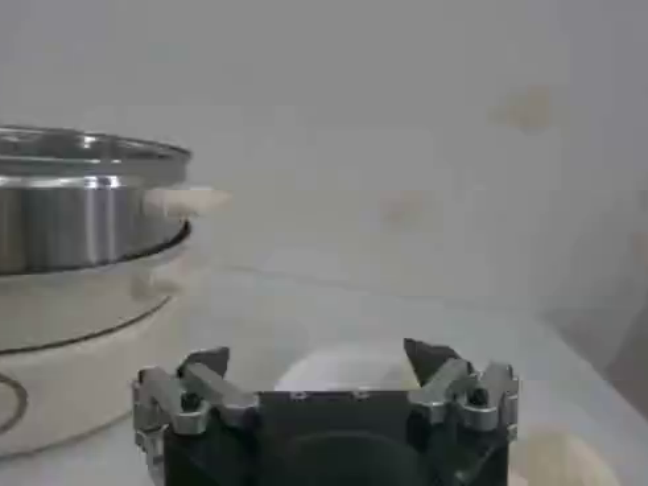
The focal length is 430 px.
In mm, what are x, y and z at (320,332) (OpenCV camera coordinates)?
(-6, 123, 594)

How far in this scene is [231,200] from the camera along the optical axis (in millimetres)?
711

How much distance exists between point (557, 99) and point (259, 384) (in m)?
0.570

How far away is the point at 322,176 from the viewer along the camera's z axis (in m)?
0.689

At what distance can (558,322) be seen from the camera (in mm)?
724

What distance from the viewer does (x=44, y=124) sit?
2.304ft

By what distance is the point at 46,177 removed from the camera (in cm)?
25.1

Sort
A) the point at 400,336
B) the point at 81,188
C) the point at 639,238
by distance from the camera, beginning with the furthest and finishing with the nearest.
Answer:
the point at 639,238, the point at 400,336, the point at 81,188

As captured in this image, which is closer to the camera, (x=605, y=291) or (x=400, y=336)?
(x=400, y=336)

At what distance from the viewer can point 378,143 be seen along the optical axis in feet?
2.199

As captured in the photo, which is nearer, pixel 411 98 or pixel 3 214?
pixel 3 214

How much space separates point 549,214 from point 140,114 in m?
0.668

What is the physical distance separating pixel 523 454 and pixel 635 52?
22.36 inches

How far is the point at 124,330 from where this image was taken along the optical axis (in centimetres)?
32.2

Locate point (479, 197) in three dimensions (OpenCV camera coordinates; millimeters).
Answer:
(239, -70, 680)

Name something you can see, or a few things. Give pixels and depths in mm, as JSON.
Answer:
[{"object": "plate", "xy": [349, 370], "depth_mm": 467}, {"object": "steamer", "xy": [19, 198], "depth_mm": 242}]

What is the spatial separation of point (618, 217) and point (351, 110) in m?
0.436

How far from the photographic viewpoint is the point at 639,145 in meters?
0.647
